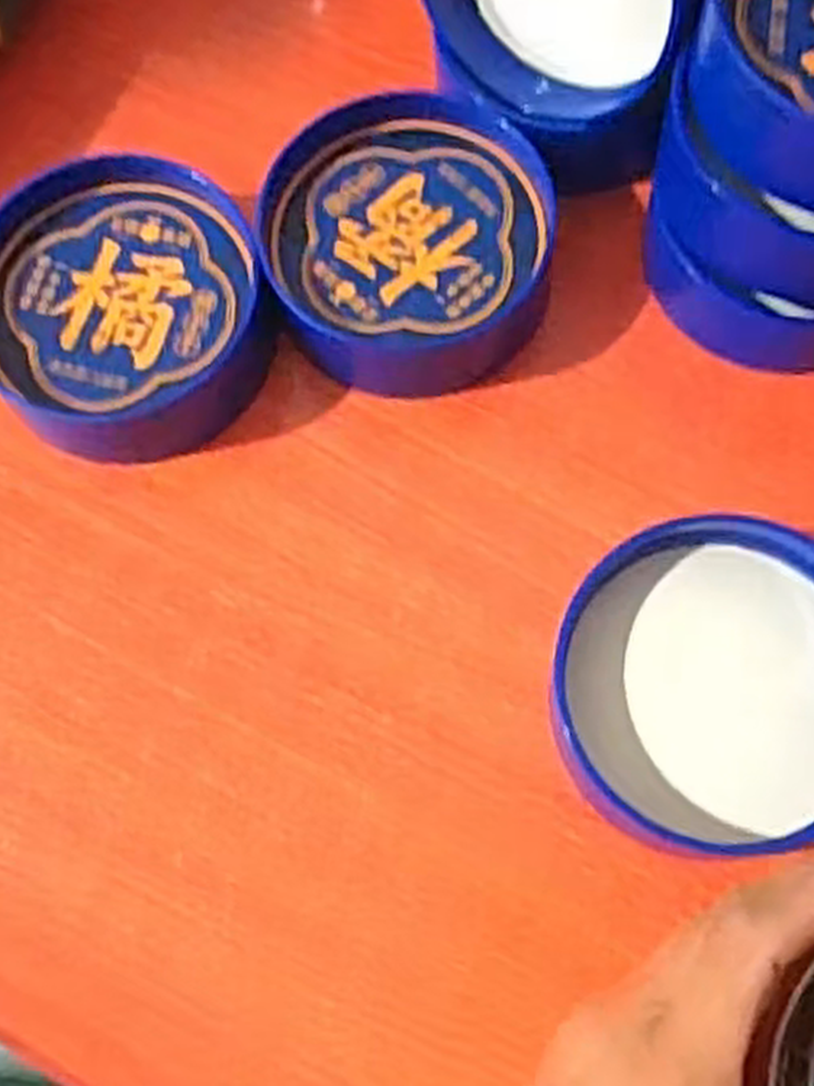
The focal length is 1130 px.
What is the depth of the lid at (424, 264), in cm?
37.3
